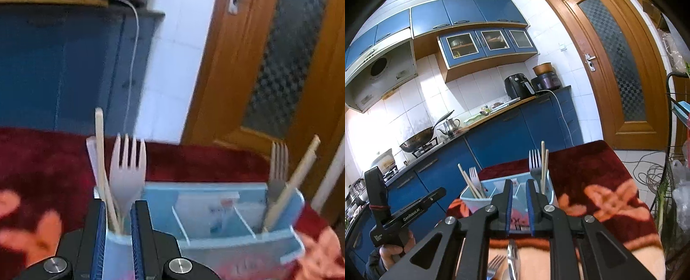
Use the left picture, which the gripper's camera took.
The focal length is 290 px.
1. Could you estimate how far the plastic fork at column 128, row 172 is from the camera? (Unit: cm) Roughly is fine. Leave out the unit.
21
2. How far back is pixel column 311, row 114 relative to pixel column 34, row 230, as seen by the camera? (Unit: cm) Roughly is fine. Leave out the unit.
114
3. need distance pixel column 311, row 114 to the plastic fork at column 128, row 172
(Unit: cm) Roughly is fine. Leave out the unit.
142
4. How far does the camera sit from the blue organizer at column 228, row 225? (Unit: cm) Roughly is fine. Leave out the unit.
26
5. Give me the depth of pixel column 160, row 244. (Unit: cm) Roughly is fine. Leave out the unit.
9
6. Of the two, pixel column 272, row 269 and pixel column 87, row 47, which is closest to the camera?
pixel column 272, row 269
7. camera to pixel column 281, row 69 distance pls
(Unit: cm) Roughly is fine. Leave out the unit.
136
